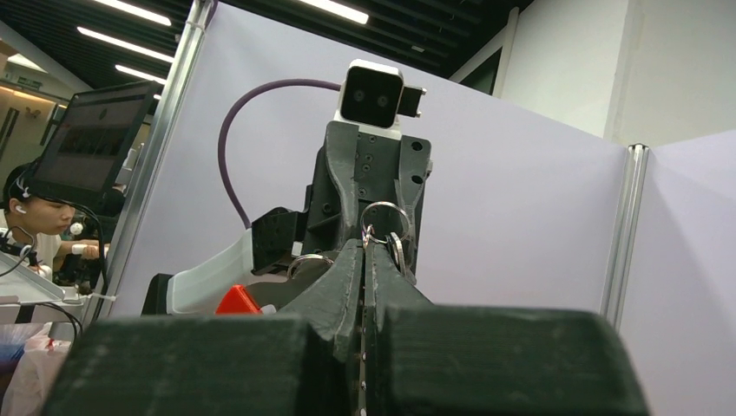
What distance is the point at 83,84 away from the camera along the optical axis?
4.378 meters

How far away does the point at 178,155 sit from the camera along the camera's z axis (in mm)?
682

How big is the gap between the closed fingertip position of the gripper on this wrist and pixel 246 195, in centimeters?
59.5

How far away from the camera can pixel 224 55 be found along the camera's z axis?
2.330 feet

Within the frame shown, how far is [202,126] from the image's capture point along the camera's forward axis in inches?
27.31

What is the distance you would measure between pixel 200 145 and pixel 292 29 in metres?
0.291

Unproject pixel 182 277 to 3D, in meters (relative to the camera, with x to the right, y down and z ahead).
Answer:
(-0.228, 0.090, 0.465)

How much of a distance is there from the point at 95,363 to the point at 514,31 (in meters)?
2.466

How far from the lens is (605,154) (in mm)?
886

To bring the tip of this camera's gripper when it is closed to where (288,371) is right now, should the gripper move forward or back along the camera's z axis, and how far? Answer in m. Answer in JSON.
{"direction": "back", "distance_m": 0.117}

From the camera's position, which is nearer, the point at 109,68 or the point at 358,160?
the point at 358,160

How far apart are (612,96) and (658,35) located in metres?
0.274

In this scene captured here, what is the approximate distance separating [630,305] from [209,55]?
103.1 centimetres

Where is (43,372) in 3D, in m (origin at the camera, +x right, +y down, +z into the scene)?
(-0.607, 0.316, 0.700)

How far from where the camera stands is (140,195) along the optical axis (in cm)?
66.0

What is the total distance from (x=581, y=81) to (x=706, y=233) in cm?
89.0

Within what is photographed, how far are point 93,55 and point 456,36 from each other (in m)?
3.985

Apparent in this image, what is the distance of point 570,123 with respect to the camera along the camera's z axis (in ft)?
4.613

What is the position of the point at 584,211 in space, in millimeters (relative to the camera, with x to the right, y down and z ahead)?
(514, 12, 863)

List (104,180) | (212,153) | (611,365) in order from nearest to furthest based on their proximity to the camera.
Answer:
1. (611,365)
2. (104,180)
3. (212,153)

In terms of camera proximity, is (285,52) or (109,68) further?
(109,68)

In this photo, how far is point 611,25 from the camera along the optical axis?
134.4 centimetres

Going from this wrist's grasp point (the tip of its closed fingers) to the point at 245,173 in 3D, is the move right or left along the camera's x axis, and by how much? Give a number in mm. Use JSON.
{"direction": "left", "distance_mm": 219}

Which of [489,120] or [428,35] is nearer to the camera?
[489,120]

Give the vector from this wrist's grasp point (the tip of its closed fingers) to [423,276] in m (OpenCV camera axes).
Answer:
(0.128, 0.129, 0.621)

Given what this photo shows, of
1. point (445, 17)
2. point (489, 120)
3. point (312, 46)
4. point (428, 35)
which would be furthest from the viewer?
point (428, 35)

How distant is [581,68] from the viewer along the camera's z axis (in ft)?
4.695
